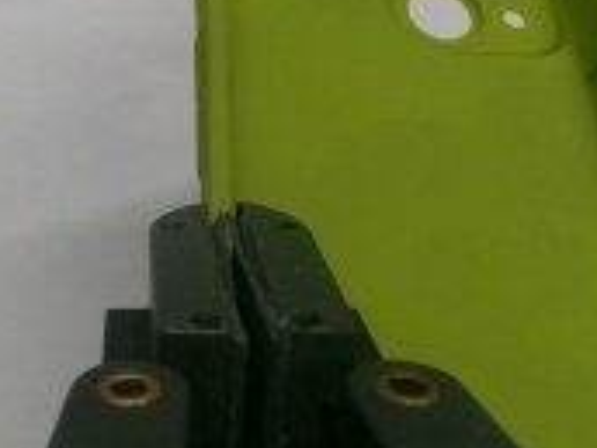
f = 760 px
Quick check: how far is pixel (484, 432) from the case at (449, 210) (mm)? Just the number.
52
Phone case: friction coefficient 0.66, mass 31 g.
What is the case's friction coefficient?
It is 0.66.
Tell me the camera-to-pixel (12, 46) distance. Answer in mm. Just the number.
221
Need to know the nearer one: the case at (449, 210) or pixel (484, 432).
pixel (484, 432)
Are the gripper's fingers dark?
Yes, the gripper's fingers are dark.
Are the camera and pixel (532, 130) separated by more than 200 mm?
Nope
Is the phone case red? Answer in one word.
No
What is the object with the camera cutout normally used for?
It is used to protect a phone from scratches and drops.
